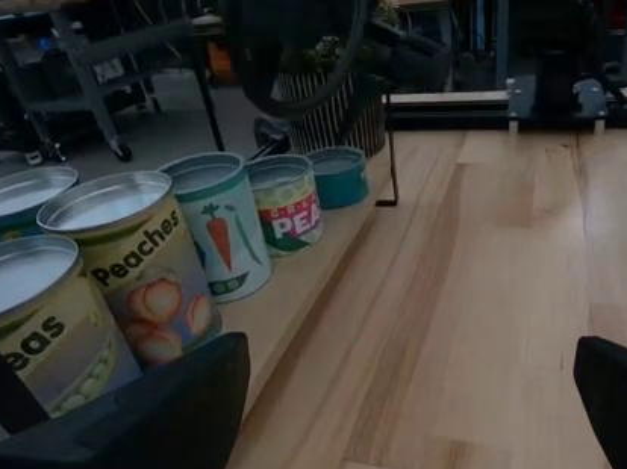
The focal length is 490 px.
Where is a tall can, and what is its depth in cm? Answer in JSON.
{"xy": [279, 173], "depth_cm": 38.6}
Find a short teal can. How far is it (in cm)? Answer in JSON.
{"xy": [340, 180], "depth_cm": 42.7}
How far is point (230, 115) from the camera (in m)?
3.569
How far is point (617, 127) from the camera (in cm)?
64.4
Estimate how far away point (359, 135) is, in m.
0.614
